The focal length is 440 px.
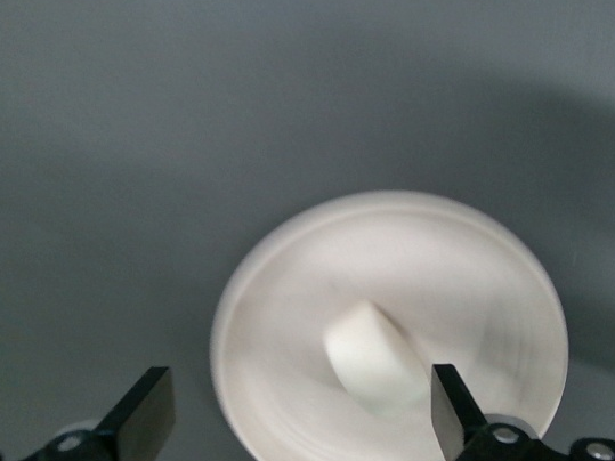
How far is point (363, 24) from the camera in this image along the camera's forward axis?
229 millimetres

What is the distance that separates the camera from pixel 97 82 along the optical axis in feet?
0.82

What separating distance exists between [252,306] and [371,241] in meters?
0.08

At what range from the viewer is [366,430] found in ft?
0.91

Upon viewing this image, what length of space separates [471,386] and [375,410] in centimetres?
5.9

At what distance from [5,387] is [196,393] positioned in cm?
12.9

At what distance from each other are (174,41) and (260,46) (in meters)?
0.05

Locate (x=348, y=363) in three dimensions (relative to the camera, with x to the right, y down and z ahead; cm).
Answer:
(2.4, 7.8, 25.8)

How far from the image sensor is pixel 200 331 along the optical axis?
28.1 cm

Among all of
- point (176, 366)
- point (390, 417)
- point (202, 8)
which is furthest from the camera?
point (176, 366)

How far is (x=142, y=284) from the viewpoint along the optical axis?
277mm

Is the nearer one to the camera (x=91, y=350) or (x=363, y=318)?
(x=363, y=318)

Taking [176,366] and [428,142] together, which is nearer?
[428,142]

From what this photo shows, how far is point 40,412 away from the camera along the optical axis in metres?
0.31

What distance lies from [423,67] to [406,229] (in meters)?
0.09

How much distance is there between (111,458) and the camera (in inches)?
4.25

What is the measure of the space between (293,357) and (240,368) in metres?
0.03

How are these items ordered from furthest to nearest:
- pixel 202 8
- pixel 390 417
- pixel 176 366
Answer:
pixel 176 366, pixel 390 417, pixel 202 8

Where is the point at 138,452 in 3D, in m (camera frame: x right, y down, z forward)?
(-0.047, 0.062, 0.127)

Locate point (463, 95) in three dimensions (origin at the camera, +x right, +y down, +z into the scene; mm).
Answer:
(84, -73, 232)

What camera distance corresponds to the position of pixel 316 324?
26.2cm

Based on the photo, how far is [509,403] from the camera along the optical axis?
25.1 centimetres

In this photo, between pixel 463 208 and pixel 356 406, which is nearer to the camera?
pixel 463 208
